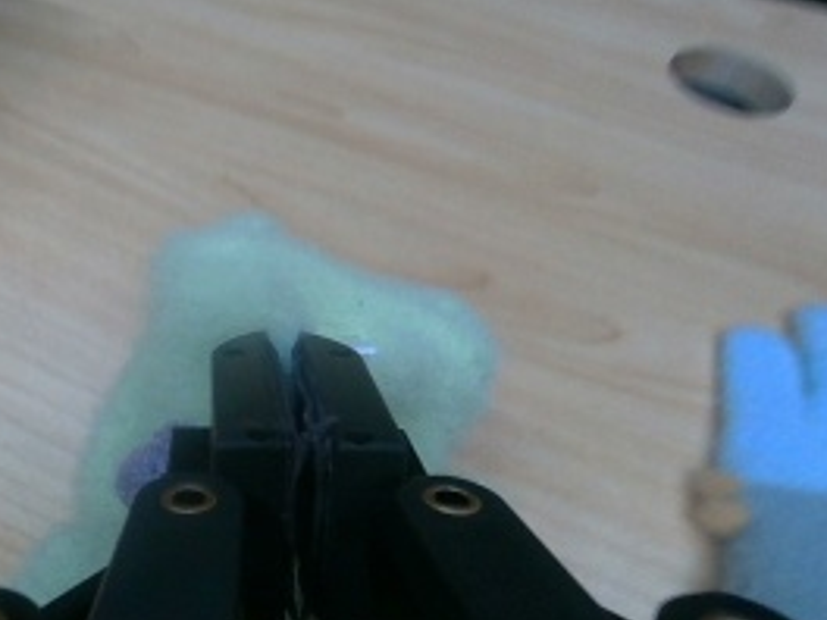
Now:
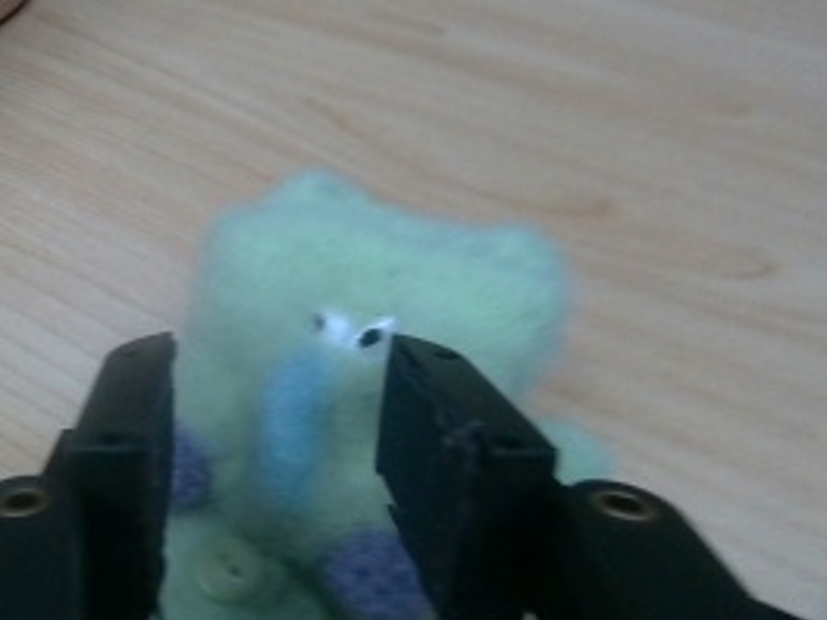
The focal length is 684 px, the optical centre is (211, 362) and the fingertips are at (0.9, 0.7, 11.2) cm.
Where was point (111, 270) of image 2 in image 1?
[47, 348]
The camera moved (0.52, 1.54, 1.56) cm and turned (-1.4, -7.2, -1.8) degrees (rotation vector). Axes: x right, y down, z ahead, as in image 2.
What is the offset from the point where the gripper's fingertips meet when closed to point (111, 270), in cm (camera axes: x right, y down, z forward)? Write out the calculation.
In image 1: (47, 348)
Lens distortion: small
Without the rotation = (47, 348) rotated by (1.4, 7.2, 1.8) degrees = (136, 328)
Disparity in y = 328 − 270 = 58 px
Pixels from centre = 328 − 362 = -34 px
Depth = (focal length × move down − pixels from centre × move ahead) / disparity = (684 × 1.54 − (-34) × 1.56) / 58 = (1053.36 − (-53.04)) / 58 = 1106.4 / 58 = 19.1 cm
Right of the camera = (x − centre x) × depth / focal length = (111 − 211) × 19.1 / 684 = -2.8 cm
Down from the camera = (y − centre y) × depth / focal length = (270 − 362) × 19.1 / 684 = -2.6 cm
Offset = (right, down, depth) − fingertips = (-2.8, -2.6, 19.1) − (0.9, 0.7, 11.2) = (-3.7, -3.3, 7.9) cm
Is that point where the fingertips would close? no
